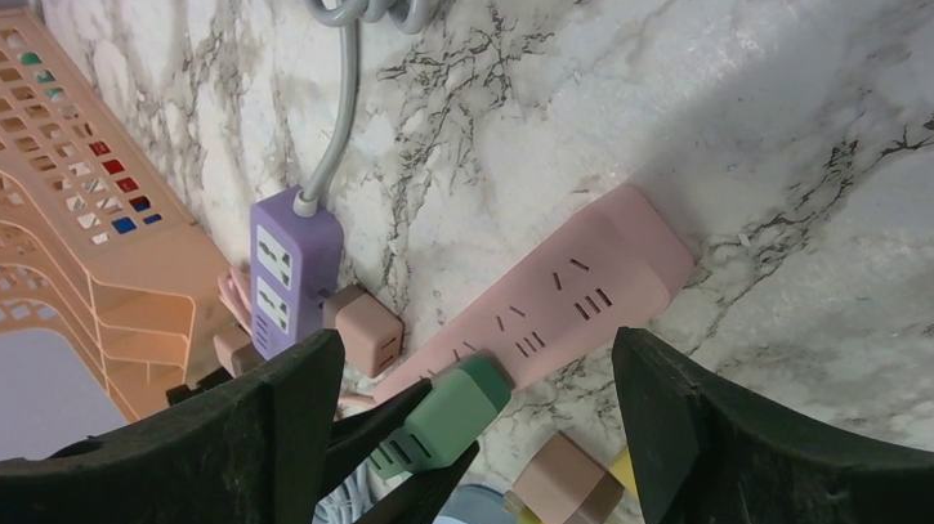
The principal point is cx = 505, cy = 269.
To reach the pink power strip, what x, y, z offset in cm should be added to the fingertip position? Axes are the camera's: x right, y down, z forward.
(4.0, -1.5, 4.5)
